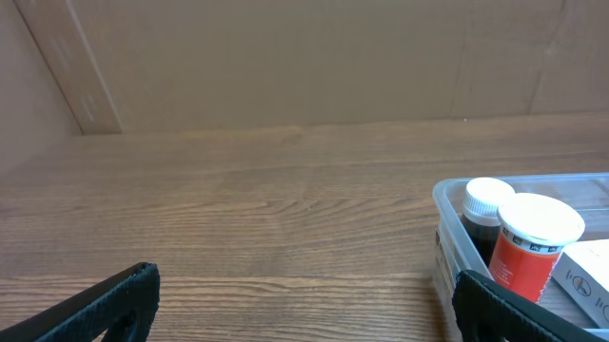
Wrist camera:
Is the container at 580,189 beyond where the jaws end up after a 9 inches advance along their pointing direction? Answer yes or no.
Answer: no
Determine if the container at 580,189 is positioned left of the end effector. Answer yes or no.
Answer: no
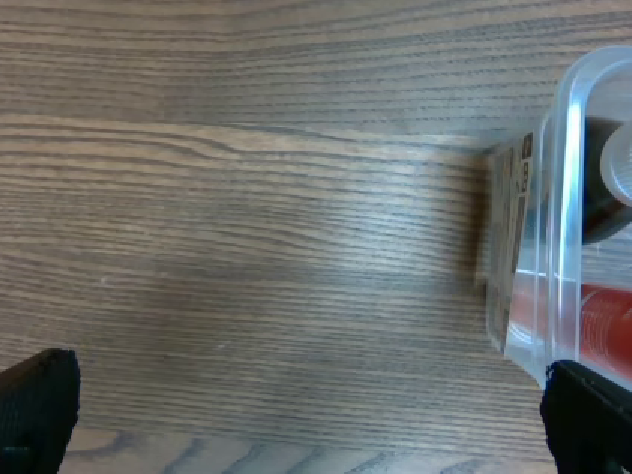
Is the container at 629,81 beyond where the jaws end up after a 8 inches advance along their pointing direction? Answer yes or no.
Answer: no
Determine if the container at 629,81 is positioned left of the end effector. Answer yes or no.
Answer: no
